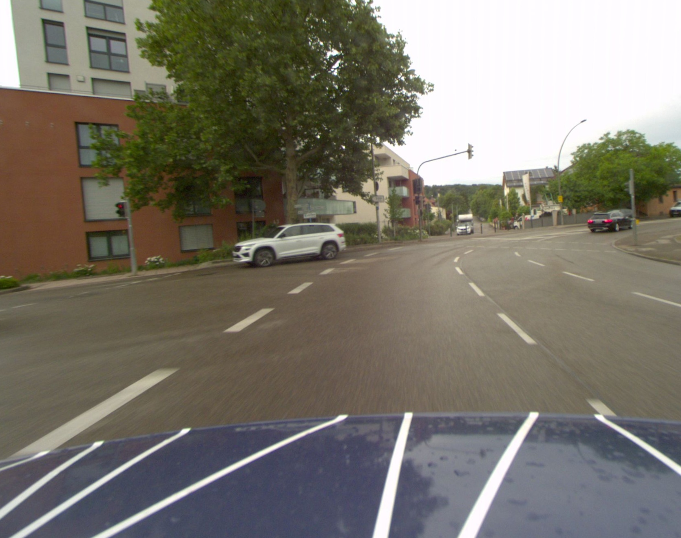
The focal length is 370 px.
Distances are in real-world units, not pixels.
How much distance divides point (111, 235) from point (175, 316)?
56.5ft

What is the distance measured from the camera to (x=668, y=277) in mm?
8255

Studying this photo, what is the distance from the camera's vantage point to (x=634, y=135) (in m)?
35.9

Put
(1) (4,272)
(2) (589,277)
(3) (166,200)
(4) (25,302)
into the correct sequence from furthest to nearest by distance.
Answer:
1. (1) (4,272)
2. (3) (166,200)
3. (4) (25,302)
4. (2) (589,277)

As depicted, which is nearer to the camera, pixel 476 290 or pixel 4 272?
pixel 476 290

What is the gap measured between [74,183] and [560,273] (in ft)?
76.8

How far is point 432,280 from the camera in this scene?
1007cm

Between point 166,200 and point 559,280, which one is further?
point 166,200

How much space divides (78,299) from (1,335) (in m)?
4.04

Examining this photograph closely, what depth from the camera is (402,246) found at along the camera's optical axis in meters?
22.4

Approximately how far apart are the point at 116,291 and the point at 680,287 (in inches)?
601

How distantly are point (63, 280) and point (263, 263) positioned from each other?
436 inches

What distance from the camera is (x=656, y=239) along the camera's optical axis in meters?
16.7

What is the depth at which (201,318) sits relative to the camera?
307 inches

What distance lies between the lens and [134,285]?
14317 millimetres

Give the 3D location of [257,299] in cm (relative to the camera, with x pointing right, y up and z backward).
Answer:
(-179, -66, -923)

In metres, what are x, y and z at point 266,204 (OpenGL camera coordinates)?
(-3.69, 3.43, -20.42)

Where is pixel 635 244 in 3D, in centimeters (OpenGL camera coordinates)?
(1313, 100, -1434)

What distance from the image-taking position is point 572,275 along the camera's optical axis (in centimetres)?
945

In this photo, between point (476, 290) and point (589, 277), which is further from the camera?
point (589, 277)

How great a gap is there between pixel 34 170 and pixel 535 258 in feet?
78.9

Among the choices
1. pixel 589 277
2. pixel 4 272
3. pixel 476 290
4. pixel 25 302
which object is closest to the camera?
pixel 476 290

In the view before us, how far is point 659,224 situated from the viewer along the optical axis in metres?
26.3
